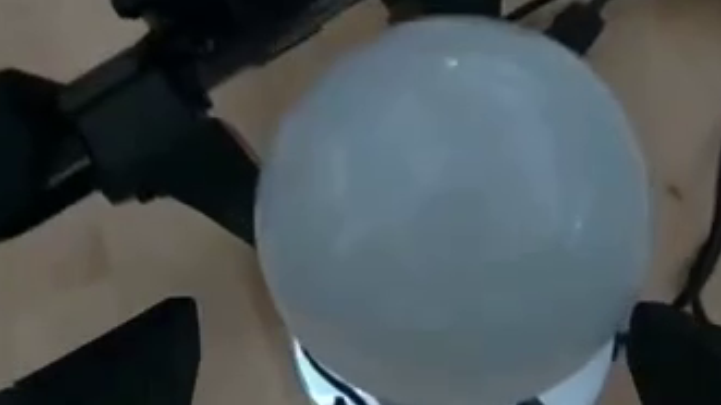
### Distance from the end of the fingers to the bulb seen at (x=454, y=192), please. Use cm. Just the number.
2.4

